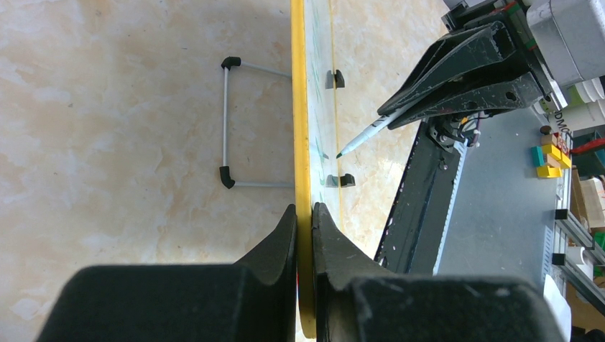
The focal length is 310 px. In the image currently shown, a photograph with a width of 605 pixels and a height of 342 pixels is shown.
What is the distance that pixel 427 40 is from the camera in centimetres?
62.3

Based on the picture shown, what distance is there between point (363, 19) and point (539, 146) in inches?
24.58

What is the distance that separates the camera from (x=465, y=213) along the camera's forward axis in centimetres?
57.7

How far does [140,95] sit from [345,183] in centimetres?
25.3

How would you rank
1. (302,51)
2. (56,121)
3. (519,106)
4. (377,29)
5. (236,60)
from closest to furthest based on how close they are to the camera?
1. (302,51)
2. (519,106)
3. (56,121)
4. (236,60)
5. (377,29)

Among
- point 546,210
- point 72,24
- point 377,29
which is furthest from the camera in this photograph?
point 546,210

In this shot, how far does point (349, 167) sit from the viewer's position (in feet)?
1.481

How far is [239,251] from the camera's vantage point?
1.127 ft

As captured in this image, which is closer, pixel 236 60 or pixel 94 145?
pixel 94 145

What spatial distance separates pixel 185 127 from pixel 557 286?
87.6 centimetres

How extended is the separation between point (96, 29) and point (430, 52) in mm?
320

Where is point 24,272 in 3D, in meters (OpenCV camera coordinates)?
(-0.223, 0.082, 0.250)

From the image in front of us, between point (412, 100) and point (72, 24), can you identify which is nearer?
point (412, 100)

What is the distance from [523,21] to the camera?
6.98 inches

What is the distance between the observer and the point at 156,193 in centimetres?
31.1

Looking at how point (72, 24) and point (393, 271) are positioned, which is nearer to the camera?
point (72, 24)

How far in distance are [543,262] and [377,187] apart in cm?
53.7

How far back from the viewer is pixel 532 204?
72.8 centimetres

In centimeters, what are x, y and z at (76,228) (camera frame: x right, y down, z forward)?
(-19.8, 5.1, 27.2)

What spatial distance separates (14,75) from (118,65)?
0.081 m

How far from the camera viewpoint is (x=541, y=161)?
76.6 cm

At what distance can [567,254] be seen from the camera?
76.2 centimetres

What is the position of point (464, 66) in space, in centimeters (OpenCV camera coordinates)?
(11.1, -7.2, 21.0)
